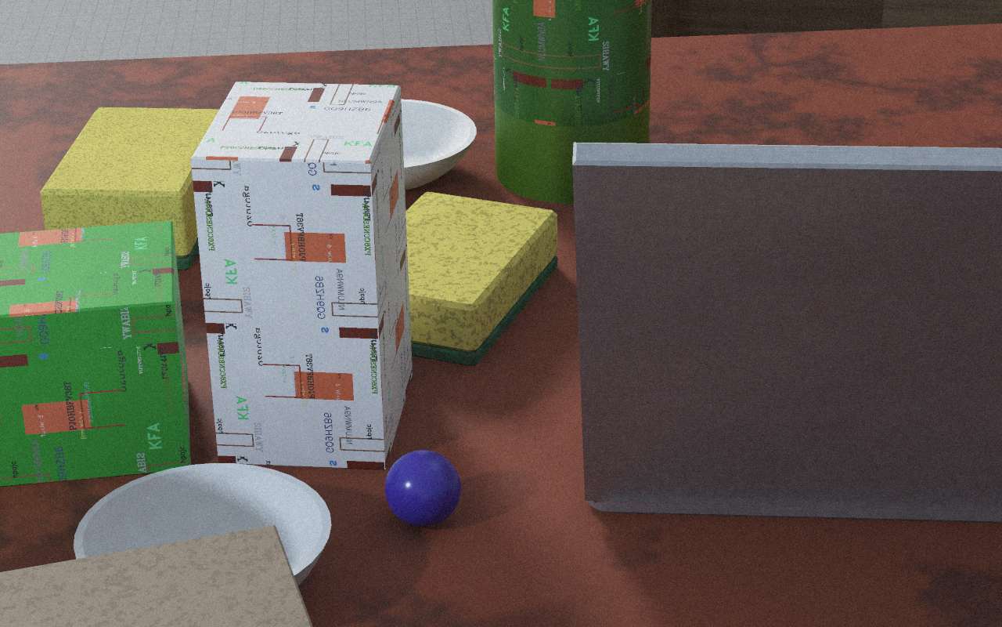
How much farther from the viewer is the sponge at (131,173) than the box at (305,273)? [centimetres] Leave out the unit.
19.4
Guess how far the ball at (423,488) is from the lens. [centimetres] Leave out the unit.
75.3
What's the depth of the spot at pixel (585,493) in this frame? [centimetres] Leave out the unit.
76.6
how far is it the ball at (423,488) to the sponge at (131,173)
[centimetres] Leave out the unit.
28.1
